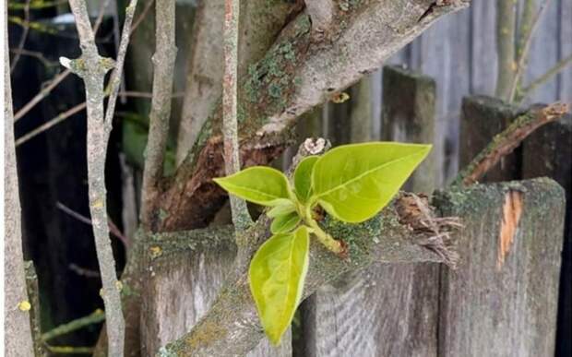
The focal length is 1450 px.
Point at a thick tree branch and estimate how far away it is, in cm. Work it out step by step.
Location: (509, 141)
Endpoints: (454, 184), (560, 103)
Size in pixels = √((560 - 454)² + (184 - 103)²) = 133 px
Actual size ≈ 11.5 cm
Depth = focal length · actual size / size in pixels = 1450 · 11.5 / 133 = 125.4 cm
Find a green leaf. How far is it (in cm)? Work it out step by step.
Location: (363, 177)
Endpoints: (312, 199), (430, 148)
Size in pixels = √((430 - 312)² + (199 - 148)²) = 129 px
Actual size ≈ 7.8 cm
Depth = focal length · actual size / size in pixels = 1450 · 7.8 / 129 = 87.7 cm
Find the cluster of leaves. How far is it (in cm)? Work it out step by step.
Location: (294, 220)
Endpoints: (250, 288), (381, 142)
Size in pixels = √((381 - 250)² + (288 - 142)²) = 196 px
Actual size ≈ 12.0 cm
Depth = focal length · actual size / size in pixels = 1450 · 12.0 / 196 = 88.8 cm
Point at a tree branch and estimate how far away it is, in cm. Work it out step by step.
Location: (12, 233)
Endpoints: (4, 9), (17, 355)
Size in pixels = √((17 - 4)² + (355 - 9)²) = 346 px
Actual size ≈ 23.3 cm
Depth = focal length · actual size / size in pixels = 1450 · 23.3 / 346 = 97.6 cm
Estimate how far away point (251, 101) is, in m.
1.109
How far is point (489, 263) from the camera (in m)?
1.119
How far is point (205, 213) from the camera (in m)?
1.180
